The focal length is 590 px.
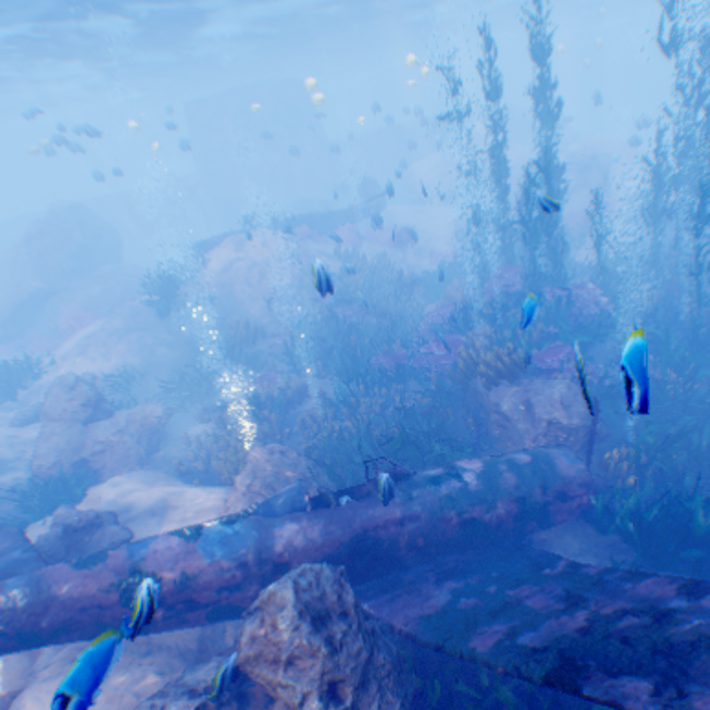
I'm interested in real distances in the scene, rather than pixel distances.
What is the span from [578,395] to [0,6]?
25734mm

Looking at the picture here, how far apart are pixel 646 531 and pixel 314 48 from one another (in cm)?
4823

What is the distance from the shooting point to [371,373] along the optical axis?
15.4 m

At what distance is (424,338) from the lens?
17637 mm

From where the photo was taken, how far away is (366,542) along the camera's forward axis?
811 centimetres

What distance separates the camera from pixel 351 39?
47.6m

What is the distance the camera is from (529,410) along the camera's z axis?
11.6m

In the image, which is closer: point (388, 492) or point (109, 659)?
point (109, 659)

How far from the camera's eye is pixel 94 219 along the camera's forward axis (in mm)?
36353

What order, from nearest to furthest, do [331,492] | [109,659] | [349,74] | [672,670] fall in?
[109,659] → [672,670] → [331,492] → [349,74]

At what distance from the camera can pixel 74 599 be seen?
7.16 meters

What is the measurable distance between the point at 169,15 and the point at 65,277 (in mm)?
13208

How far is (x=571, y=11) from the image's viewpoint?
55405 millimetres

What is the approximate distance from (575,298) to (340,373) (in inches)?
270

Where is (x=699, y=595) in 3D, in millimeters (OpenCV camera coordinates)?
(3321, 2312, 5100)

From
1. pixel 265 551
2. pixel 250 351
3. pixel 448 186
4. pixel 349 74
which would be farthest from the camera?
pixel 349 74

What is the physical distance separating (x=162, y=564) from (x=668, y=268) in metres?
16.2

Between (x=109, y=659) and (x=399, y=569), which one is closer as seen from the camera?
(x=109, y=659)

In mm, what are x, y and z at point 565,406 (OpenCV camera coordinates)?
(4218, 1067, 11311)

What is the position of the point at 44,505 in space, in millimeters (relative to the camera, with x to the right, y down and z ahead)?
(-6584, 3321, 12851)

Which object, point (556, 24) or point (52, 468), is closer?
point (52, 468)

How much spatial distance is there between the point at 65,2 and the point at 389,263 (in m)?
15.7

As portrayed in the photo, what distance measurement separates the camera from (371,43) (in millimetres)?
51302
